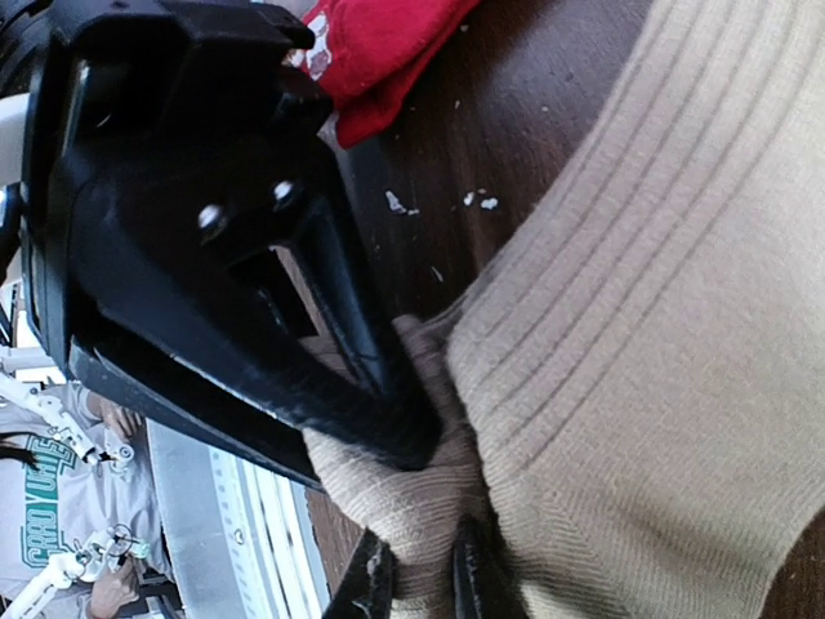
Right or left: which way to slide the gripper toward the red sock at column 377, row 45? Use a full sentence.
To center on the red sock at column 377, row 45, the arm must translate left.
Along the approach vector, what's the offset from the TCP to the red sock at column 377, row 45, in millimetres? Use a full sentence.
Looking down the gripper's axis, the fingertips are behind the red sock at column 377, row 45 by 61 mm.
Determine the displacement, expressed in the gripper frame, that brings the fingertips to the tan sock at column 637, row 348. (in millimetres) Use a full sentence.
Expressed in the hand's own frame, the displacement to the tan sock at column 637, row 348 is 34 mm to the right, 54 mm up and 5 mm back.
